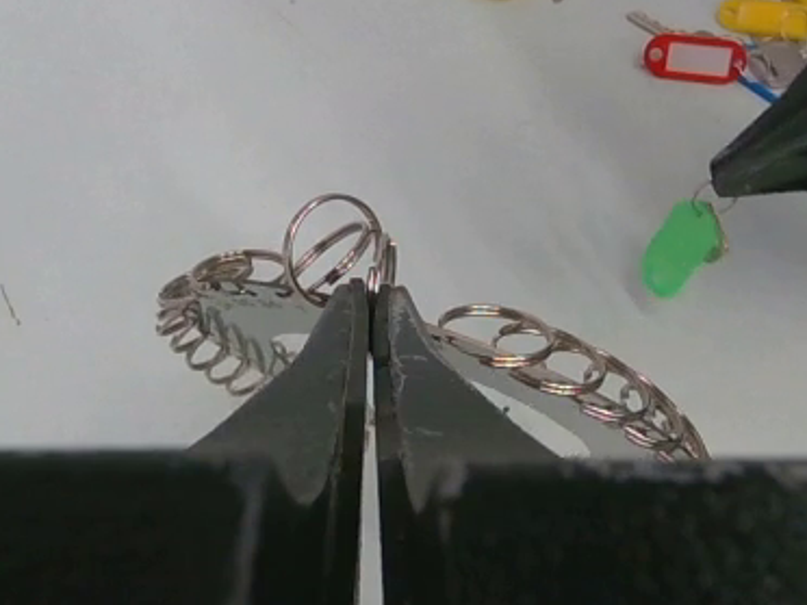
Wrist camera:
Input: would the tag be more than 6cm across
(yes/no)
Output: No.
Input: how long the tag in real life
Measure in cm.
Output: 4
